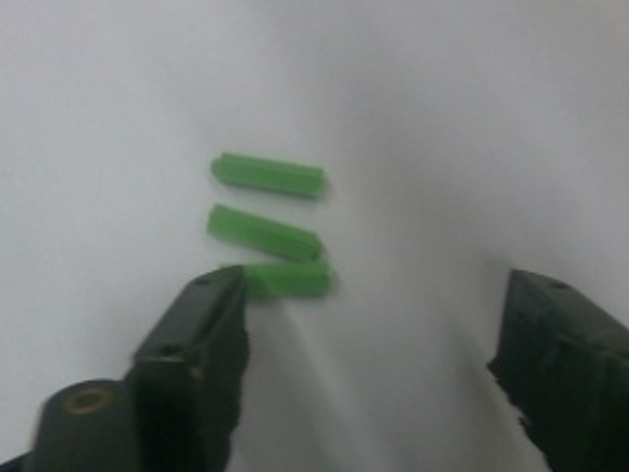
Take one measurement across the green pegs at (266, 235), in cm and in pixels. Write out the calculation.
Physical size ≈ 2.6 cm
Edge pixels: (211, 219), (323, 253)
Size in the image = sqrt((323 - 211)^2 + (253 - 219)^2) = 117 px
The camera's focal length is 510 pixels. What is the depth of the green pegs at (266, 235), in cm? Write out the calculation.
Depth = focal length * physical size / size in the image = 510 * 2.6 / 117 = 11.3 cm
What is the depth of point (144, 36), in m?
0.12
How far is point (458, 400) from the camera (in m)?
0.11
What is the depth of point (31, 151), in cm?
11.3
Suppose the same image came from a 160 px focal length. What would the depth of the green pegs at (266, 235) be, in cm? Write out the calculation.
Depth = focal length * physical size / size in the image = 160 * 2.6 / 117 = 3.6 cm
